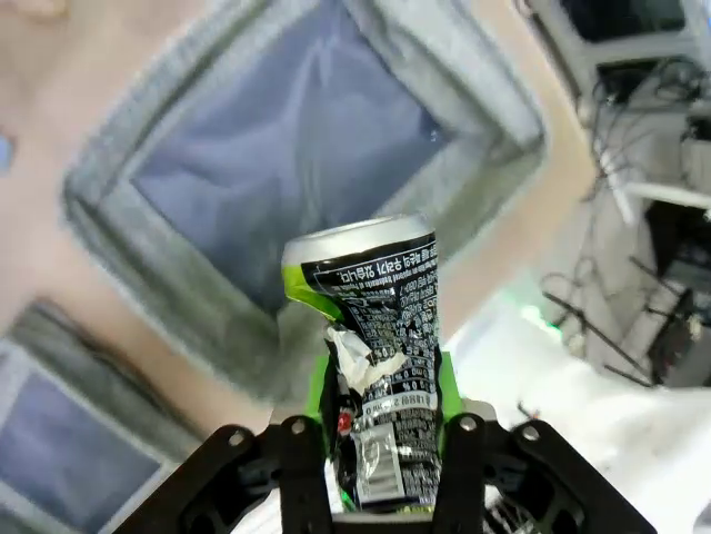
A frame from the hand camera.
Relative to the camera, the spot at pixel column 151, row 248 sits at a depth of 272 mm.
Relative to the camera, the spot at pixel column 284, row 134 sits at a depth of 288 mm.
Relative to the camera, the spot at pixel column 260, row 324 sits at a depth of 313 mm.
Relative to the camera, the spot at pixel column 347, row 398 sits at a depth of 124 mm.
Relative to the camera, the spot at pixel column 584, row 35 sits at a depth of 1126 mm.
